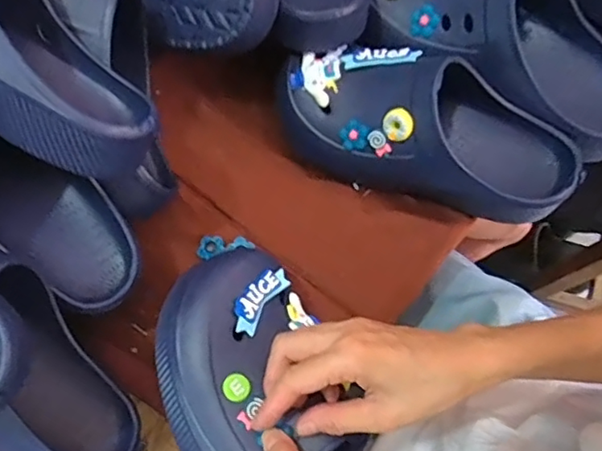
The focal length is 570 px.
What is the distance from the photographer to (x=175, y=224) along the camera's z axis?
1.740 ft

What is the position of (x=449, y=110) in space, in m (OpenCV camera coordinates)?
(0.132, -0.101, 0.541)

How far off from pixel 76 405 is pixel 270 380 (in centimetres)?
15.5

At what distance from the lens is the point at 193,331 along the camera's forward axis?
0.389m

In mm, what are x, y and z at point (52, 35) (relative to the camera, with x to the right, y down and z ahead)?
(-176, -132, 411)

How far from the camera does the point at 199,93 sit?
57.7 centimetres

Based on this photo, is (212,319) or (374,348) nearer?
(374,348)

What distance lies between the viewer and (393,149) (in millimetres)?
487

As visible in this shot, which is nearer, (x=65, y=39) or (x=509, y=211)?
(x=65, y=39)

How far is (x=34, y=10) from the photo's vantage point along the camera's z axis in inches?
15.92

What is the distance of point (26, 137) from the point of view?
35.6cm

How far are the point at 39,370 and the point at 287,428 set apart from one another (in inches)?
7.36

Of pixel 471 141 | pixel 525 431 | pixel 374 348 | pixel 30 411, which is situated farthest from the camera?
pixel 471 141

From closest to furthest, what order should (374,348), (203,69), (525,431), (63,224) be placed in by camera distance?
(374,348) → (63,224) → (525,431) → (203,69)

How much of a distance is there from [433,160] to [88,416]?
33.9 centimetres

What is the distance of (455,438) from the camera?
49.9cm

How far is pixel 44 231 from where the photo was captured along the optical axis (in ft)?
1.395

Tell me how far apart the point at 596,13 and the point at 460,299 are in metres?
0.300

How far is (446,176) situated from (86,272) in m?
0.303

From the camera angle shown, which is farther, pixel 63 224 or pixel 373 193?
pixel 373 193

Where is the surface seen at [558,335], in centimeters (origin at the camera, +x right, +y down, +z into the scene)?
(16.4, 7.2, 37.2)

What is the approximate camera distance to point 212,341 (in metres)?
0.387

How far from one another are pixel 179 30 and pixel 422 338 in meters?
0.324
